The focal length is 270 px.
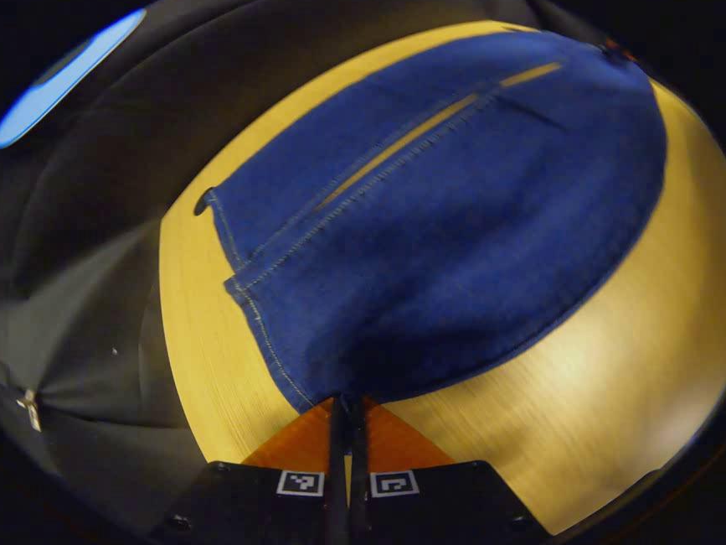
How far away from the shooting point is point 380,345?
15.0 centimetres

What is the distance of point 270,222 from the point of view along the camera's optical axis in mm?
249

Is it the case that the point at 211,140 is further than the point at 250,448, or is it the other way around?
the point at 211,140

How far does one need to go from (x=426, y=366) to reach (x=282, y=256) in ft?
0.488

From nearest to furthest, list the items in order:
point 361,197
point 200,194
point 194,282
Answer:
point 361,197, point 194,282, point 200,194

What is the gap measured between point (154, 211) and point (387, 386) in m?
0.593

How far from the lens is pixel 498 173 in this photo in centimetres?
16.2

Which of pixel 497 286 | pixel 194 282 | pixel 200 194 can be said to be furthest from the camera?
pixel 200 194

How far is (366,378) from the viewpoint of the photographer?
14.6cm

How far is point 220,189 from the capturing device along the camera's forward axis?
339 mm

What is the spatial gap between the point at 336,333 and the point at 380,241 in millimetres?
76

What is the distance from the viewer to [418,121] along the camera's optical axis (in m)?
0.222

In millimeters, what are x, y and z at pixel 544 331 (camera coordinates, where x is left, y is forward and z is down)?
(-94, 112, 33)

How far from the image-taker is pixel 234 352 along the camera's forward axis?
209 millimetres

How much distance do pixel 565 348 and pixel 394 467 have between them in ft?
0.352

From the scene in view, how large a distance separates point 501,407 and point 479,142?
211 mm

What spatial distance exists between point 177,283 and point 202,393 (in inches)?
7.56

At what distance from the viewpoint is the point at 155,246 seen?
463mm

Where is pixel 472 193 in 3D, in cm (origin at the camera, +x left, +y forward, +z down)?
(-7.5, 16.5, -6.2)

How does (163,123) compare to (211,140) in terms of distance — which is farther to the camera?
(211,140)

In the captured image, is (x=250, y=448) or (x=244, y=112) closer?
(x=250, y=448)

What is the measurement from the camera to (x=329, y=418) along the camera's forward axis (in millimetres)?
103

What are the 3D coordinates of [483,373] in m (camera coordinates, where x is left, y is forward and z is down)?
(-0.063, 0.120, 0.059)
